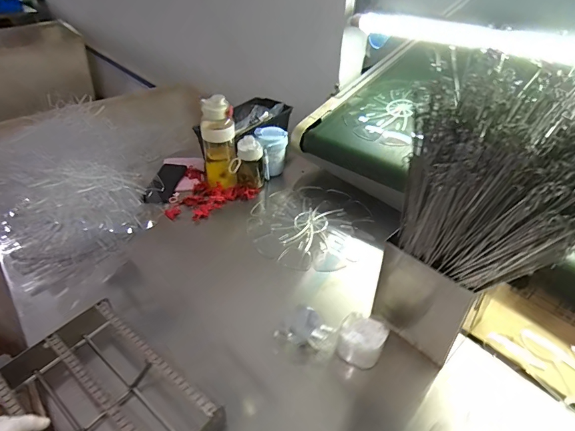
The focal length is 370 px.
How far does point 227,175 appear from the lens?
1050mm

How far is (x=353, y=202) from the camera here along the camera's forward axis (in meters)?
1.01

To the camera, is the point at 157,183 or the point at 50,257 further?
the point at 157,183

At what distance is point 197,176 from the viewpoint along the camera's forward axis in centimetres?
108.8

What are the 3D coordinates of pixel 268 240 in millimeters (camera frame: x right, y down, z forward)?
(-47, 61, 905)

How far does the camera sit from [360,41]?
3.871ft

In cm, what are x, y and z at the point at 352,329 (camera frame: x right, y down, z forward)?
(11.3, 19.8, 64.8)

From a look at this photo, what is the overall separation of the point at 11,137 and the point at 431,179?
141.4 centimetres

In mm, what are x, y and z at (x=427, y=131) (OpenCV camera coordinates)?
(176, -106, 473)

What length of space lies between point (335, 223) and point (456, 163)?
1.715ft

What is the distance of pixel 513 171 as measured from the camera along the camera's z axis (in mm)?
406

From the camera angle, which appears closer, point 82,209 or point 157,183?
point 82,209

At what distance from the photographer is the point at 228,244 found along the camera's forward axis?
1102 millimetres

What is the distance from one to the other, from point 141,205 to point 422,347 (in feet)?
2.33

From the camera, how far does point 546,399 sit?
1.980ft

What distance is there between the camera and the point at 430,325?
0.67 m

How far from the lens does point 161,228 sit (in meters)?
0.95

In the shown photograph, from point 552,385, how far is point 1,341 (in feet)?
4.89

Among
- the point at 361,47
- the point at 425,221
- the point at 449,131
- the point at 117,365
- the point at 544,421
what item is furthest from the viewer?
the point at 361,47

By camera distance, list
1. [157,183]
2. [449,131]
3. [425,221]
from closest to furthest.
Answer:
[449,131], [425,221], [157,183]

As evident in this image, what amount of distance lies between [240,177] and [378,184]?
0.40 metres

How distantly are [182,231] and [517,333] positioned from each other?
30.48 inches

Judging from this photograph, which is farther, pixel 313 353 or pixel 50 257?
pixel 50 257
